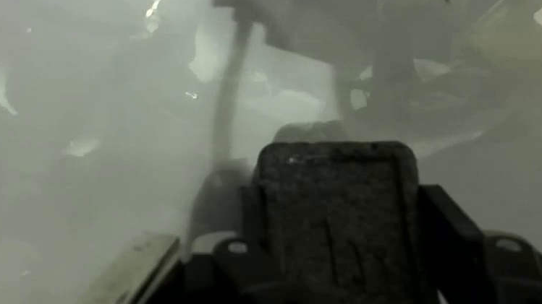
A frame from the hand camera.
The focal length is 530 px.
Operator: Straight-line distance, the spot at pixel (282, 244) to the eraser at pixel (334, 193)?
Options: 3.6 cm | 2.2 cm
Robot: 2.2 cm
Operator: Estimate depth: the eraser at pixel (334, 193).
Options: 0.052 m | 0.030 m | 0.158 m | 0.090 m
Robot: 0.158 m
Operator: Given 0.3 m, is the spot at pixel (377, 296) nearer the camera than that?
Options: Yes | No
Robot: Yes
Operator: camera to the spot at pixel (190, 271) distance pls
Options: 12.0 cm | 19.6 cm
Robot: 12.0 cm
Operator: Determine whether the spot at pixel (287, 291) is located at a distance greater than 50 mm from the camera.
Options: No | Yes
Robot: Yes
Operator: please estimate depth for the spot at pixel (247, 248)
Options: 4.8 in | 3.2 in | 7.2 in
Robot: 4.8 in
